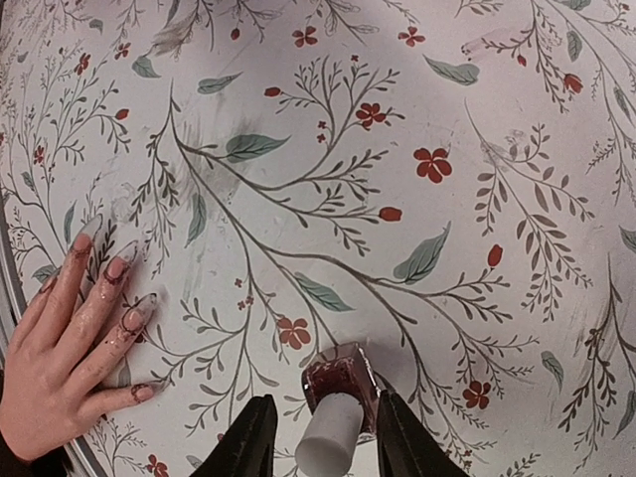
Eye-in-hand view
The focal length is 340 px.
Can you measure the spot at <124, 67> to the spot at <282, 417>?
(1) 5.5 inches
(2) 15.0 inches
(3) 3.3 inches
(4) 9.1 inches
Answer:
(4) 9.1 inches
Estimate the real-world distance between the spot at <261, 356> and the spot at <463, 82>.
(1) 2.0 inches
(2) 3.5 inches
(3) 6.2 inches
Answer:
(3) 6.2 inches
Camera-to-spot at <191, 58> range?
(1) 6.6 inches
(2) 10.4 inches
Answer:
(1) 6.6 inches
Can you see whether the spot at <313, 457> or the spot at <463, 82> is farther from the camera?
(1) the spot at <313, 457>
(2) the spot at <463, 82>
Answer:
(2) the spot at <463, 82>
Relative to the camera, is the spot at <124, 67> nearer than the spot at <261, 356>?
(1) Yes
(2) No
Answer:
(2) No
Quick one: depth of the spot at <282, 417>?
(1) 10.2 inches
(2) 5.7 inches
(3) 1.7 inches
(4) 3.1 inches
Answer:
(2) 5.7 inches
